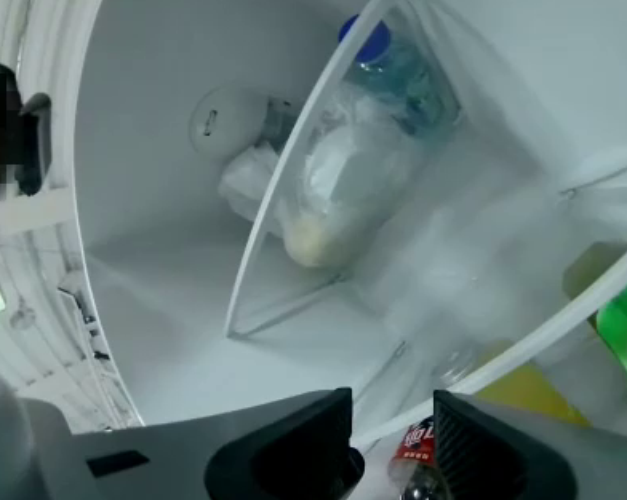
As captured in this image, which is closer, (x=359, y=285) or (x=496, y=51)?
(x=496, y=51)

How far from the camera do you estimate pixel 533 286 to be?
0.878ft

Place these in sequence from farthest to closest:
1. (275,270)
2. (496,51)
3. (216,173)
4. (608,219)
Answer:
1. (275,270)
2. (216,173)
3. (608,219)
4. (496,51)

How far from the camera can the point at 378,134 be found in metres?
0.238

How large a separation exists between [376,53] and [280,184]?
0.450ft

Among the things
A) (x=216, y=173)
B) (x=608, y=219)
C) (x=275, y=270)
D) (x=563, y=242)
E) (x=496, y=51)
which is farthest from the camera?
(x=275, y=270)

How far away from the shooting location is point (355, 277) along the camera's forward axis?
0.505 metres

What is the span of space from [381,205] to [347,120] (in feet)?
0.597

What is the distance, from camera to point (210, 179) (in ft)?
1.282

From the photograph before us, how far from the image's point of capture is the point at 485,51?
0.118 meters

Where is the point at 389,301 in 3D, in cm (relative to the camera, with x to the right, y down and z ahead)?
(14.8, 10.3, 45.7)

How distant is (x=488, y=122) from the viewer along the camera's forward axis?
0.241 m

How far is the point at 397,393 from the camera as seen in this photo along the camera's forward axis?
0.348 m

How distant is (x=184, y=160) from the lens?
0.344 metres

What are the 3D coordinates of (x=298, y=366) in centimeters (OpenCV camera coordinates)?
(-2.8, 16.7, 33.6)

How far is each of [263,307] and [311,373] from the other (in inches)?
4.91

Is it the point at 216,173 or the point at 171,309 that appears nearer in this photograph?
the point at 171,309

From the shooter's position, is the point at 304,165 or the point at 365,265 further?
the point at 365,265

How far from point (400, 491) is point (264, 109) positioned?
561 millimetres

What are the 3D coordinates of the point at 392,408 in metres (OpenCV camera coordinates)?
(0.113, 0.253, 0.323)

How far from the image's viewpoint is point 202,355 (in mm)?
300

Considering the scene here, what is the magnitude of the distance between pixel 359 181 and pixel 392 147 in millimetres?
59

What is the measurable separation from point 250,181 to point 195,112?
0.386 feet
